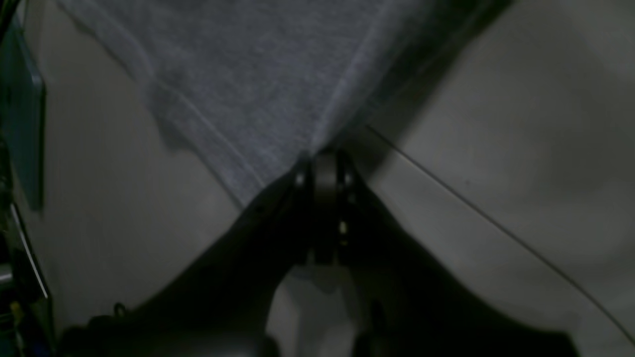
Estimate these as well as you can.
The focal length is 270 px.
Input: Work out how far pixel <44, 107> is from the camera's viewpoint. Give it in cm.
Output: 28.1 centimetres
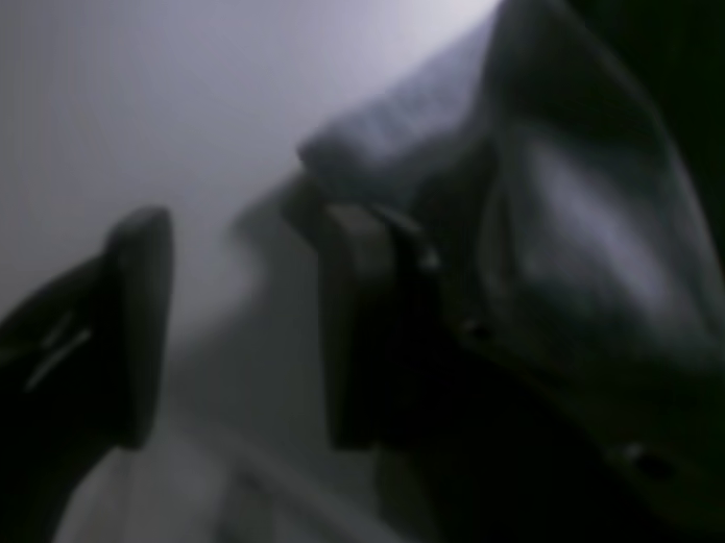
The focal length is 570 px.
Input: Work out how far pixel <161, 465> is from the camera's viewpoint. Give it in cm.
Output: 14.0 centimetres
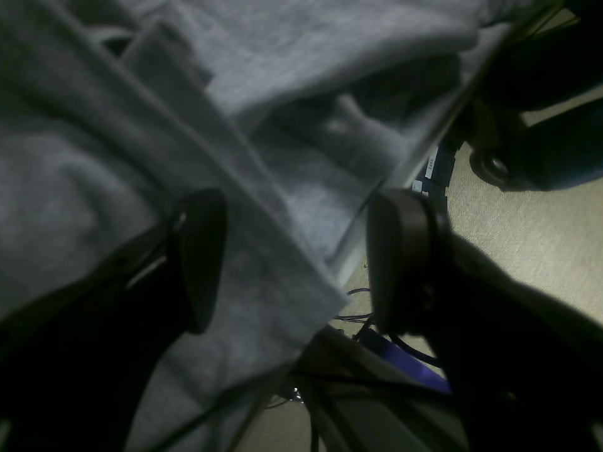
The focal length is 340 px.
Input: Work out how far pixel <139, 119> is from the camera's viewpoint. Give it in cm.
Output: 14.4 centimetres
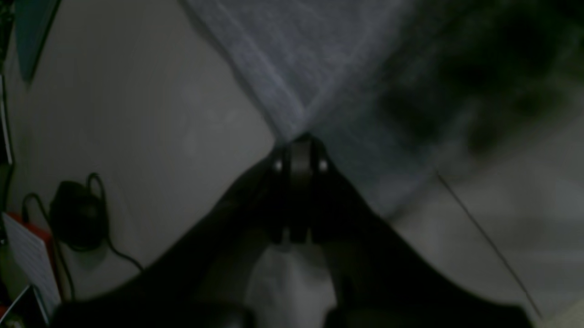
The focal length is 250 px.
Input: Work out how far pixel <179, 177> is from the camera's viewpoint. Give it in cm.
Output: 23.3 centimetres
